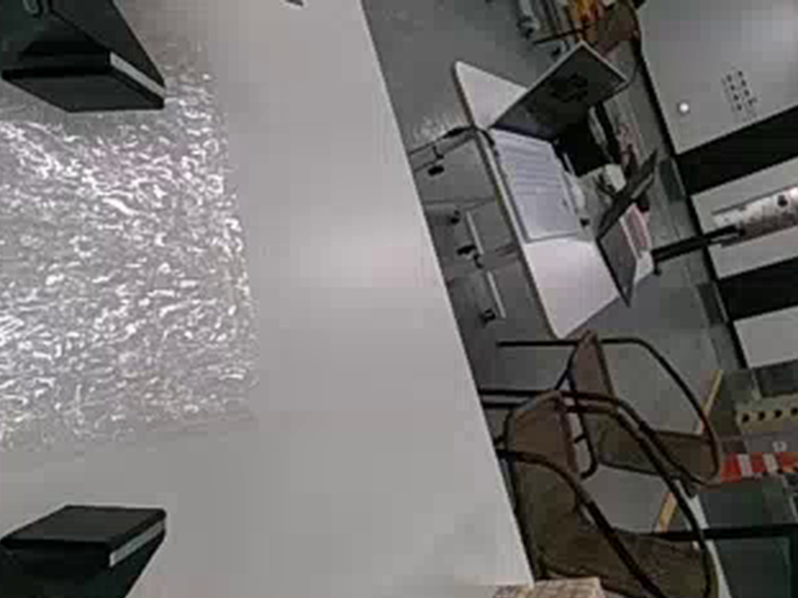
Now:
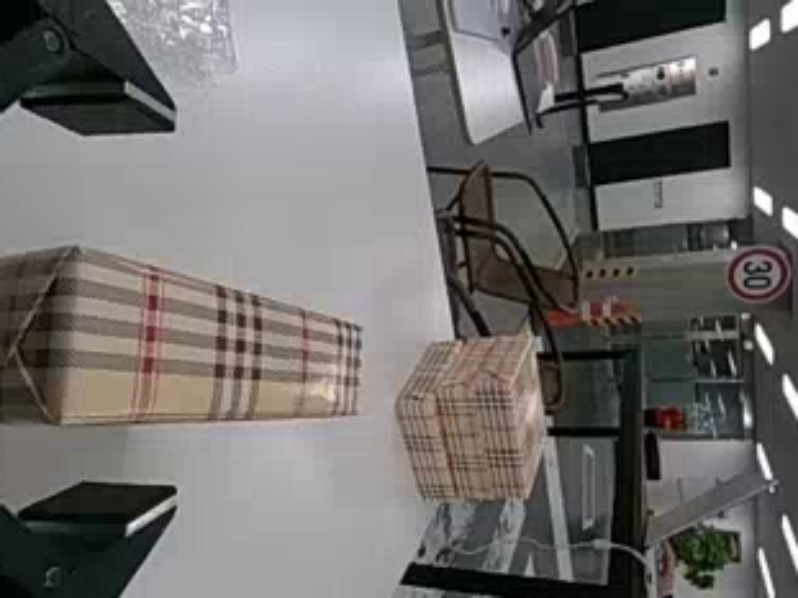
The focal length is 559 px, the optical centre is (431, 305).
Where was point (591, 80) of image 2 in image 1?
[707, 219]
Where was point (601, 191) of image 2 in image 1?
[742, 325]
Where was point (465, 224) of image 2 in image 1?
[578, 399]
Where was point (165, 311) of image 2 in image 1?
out of view
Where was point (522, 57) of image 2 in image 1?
[607, 239]
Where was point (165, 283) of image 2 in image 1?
out of view
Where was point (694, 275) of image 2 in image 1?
out of view
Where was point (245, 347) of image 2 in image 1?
out of view
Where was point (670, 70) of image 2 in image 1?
[792, 196]
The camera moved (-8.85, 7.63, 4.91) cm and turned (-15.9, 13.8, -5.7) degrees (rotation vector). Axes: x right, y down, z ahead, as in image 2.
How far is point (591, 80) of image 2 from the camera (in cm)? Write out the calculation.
Same point in image 1: (707, 219)
Lens distortion: small
With the camera's turn undone = (707, 219) rotated by (15.9, -13.8, 5.7) degrees = (583, 86)
Parallax in x = 583 - 591 = -8 px, too small to triangulate
Estimated depth ~ 750.6 cm
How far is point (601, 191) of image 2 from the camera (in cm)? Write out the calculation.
Same point in image 1: (742, 325)
Lens distortion: small
With the camera's turn undone = (742, 325) rotated by (15.9, -13.8, 5.7) degrees = (592, 195)
Parallax in x = 592 - 601 = -9 px, too small to triangulate
Estimated depth ~ 765.3 cm
